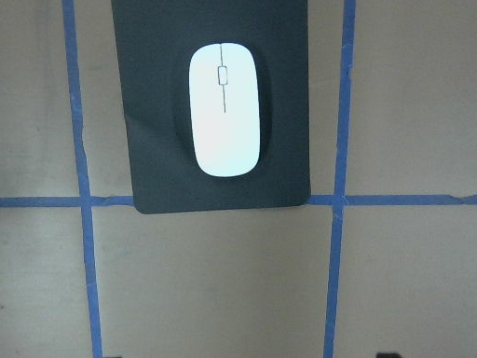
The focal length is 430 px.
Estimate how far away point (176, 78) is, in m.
0.38
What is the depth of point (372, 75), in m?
0.38
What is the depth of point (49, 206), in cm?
41.3
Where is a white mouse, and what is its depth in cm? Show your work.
Pixel: (223, 75)
Edge pixels: (221, 43), (228, 176)
Span in the image = √((228 − 221)² + (176 − 43)²) = 133 px
True span ≈ 11.2 cm
Depth = focal length × true span / span in the image = 430 × 11.2 / 133 = 36.2 cm
